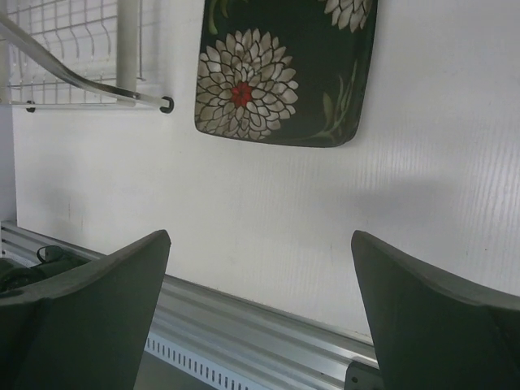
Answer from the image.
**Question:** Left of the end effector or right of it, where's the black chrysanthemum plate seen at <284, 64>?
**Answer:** Right!

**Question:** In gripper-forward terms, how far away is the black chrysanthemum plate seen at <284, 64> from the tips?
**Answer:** Estimated 24.4 centimeters.

